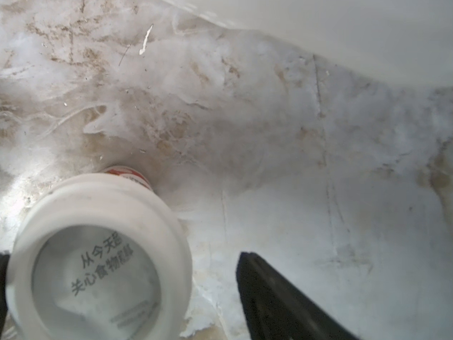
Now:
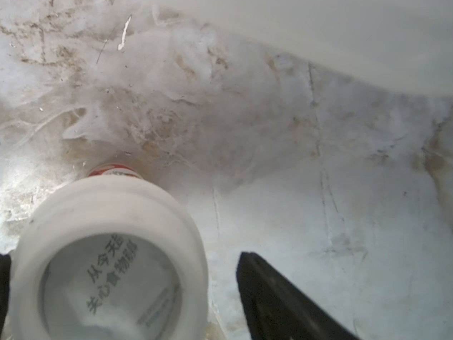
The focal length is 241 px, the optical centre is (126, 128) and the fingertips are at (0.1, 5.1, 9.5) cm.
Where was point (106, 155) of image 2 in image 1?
[122, 151]
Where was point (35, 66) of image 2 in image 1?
[63, 65]
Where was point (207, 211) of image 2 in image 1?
[215, 212]
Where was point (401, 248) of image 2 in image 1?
[407, 264]
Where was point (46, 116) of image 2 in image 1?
[69, 111]
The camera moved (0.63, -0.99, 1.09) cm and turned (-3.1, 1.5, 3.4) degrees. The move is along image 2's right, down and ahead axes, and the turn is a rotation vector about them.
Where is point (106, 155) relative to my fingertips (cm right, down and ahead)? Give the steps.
Match in image 1: (122, 151)
Lens distortion: small
With the camera's turn undone = (122, 151) rotated by (3.1, -1.5, -3.4) degrees = (117, 138)
Parallax in y = 138 - 155 = -17 px
Pixels from centre = 138 - 128 = 10 px
Depth = (focal length * move down - pixels from centre * move ahead) / parallax = (241 * (-0.99) - 10 * 1.09) / (-17) = (-238.59 - 10.9) / (-17) = -249.49 / (-17) = 14.7 cm
Right of the camera = (x - centre x) * depth / focal length = (106 - 126) * 14.7 / 241 = -1.2 cm
Down from the camera = (y - centre y) * depth / focal length = (155 - 128) * 14.7 / 241 = 1.6 cm
From the fingertips = (right, down, depth) - fingertips = (-1.2, 1.6, 14.7) - (0.1, 5.1, 9.5) = (-1.3, -3.5, 5.2) cm
Between the fingers? no
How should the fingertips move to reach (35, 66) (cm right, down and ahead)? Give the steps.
Match in image 1: (63, 65)
Lens distortion: small
With the camera's turn undone = (63, 65) rotated by (3.1, -1.5, -3.4) degrees = (51, 54)
Parallax in x = 51 - 35 = 16 px
Pixels from centre = 51 - 126 = -75 px
Depth = (focal length * move right - pixels from centre * move ahead) / parallax = (241 * 0.63 - (-75) * 1.09) / 16 = (151.83 - (-81.75)) / 16 = 233.58 / 16 = 14.6 cm
Right of the camera ~ -5.5 cm
Down from the camera ~ -3.5 cm
From the fingertips = (right, down, depth) - fingertips = (-5.5, -3.5, 14.6) - (0.1, 5.1, 9.5) = (-5.6, -8.6, 5.1) cm
Between the fingers? no
